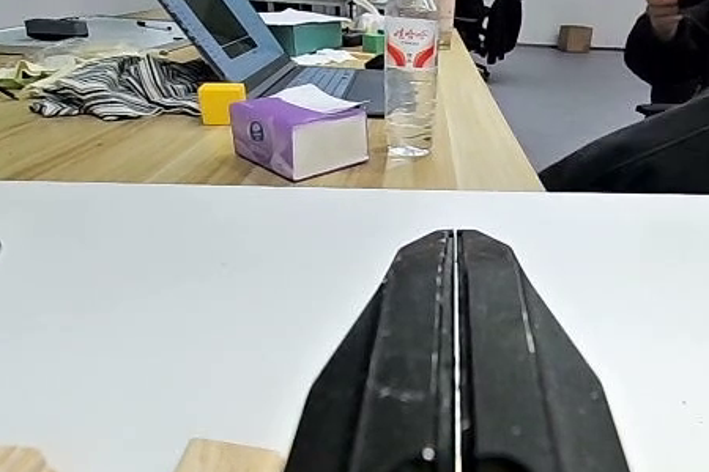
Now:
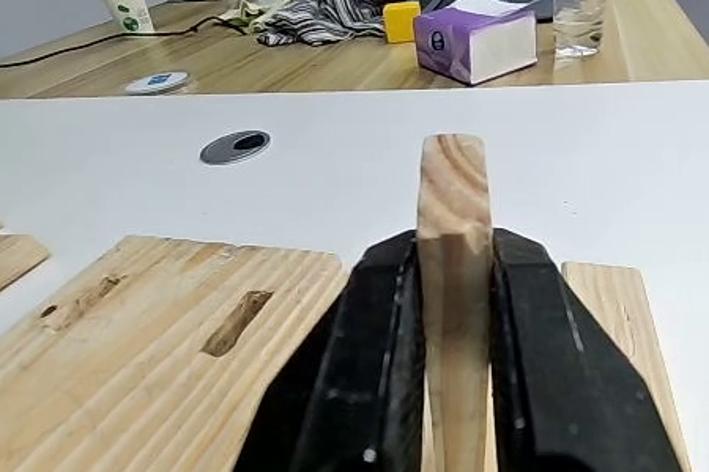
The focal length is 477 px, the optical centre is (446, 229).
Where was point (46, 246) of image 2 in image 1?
out of view
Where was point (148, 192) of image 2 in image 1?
out of view
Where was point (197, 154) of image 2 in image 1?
out of view
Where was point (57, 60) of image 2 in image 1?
out of view
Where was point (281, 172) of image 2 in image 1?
out of view
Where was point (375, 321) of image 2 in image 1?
on the gripper
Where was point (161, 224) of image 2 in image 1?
out of view
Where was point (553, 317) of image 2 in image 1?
on the gripper
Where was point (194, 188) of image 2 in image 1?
out of view
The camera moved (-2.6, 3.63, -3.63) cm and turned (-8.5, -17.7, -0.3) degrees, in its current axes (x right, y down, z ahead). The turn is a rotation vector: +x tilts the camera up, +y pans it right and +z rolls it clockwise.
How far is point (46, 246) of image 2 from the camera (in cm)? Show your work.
Same point in image 1: out of view, so can't triangulate
Depth by eye ~ 29.6 cm
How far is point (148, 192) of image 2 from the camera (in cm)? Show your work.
Same point in image 1: out of view, so can't triangulate
Depth by eye ~ 33.9 cm
